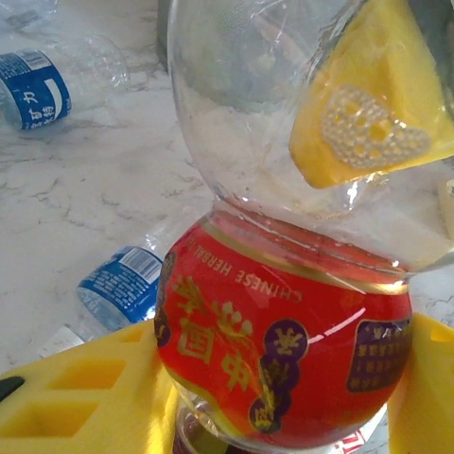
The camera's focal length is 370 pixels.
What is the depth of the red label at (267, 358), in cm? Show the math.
Actual span ≈ 3.2 cm
Edge pixels: (239, 437), (300, 269)
Span in pixels = √((300 − 239)² + (437 − 269)²) = 179 px
Distance = focal length × actual span / span in pixels = 370 × 3.2 / 179 = 6.6 cm
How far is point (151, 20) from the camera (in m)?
0.54
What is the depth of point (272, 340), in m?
0.06
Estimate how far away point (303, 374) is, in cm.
6.2
